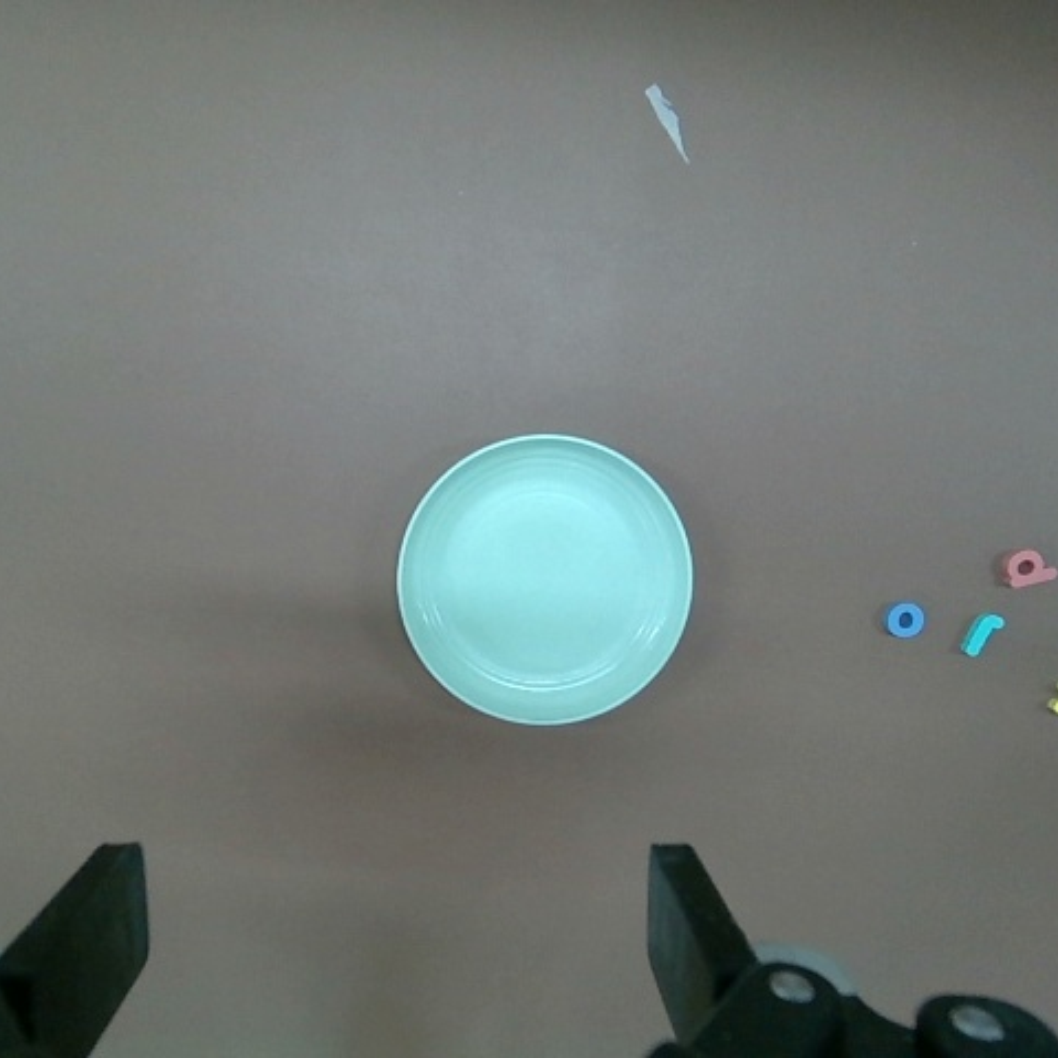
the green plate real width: 0.197 metres
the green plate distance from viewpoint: 0.591 metres
